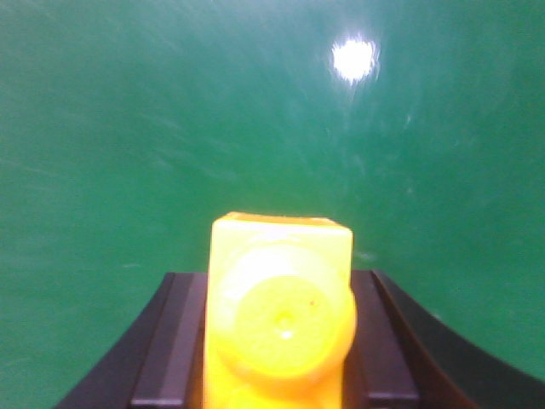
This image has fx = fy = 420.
- distance pixel column 190, row 331 to the yellow brick near column 280, row 316: 2.1 cm
- pixel column 147, row 181 depth from viewpoint: 16.3 cm
- camera range to the yellow brick near column 280, row 316: 8.8 cm
